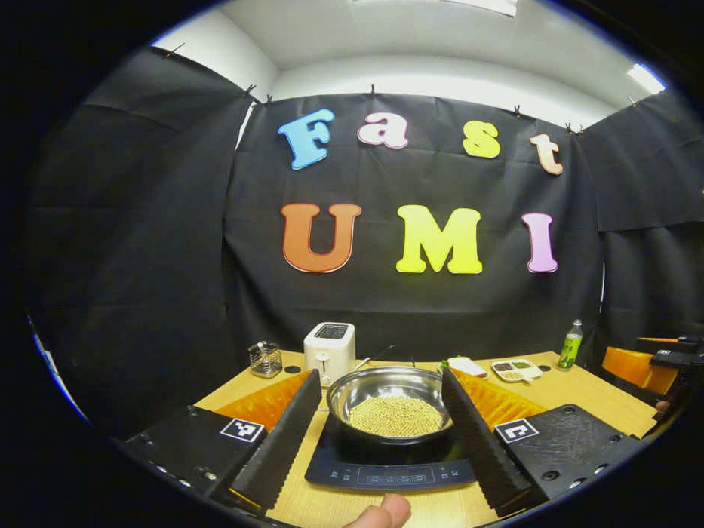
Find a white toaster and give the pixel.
<330, 351>
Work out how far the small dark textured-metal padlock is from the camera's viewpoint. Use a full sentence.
I can't tell, because I don't see any small dark textured-metal padlock.
